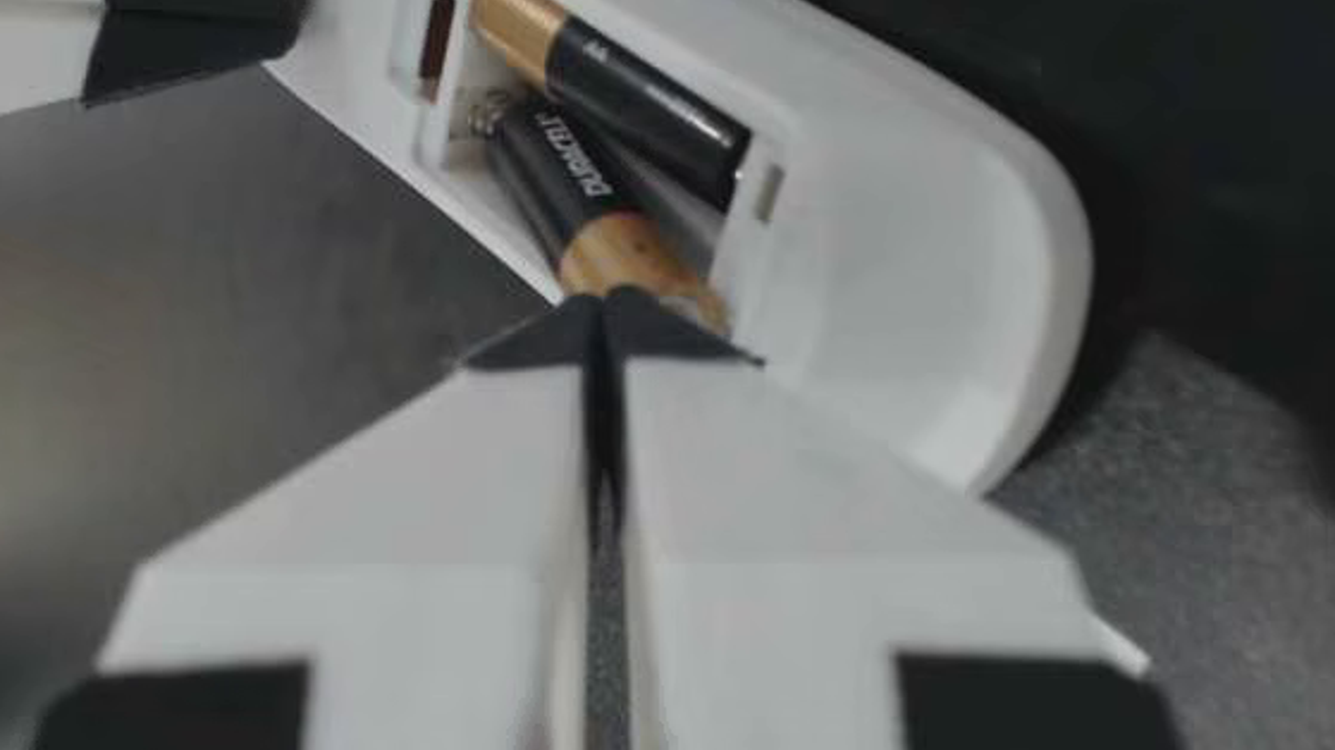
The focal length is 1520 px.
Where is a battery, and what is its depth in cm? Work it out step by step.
Pixel: (600, 244)
Endpoints: (547, 257), (631, 194)
Size in pixels = sqrt((631 - 547)^2 + (257 - 194)^2) = 105 px
Physical size ≈ 1.3 cm
Depth = focal length * physical size / size in pixels = 1520 * 1.3 / 105 = 18.8 cm
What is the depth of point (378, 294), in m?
0.268
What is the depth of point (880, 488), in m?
0.078
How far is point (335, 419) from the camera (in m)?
0.286
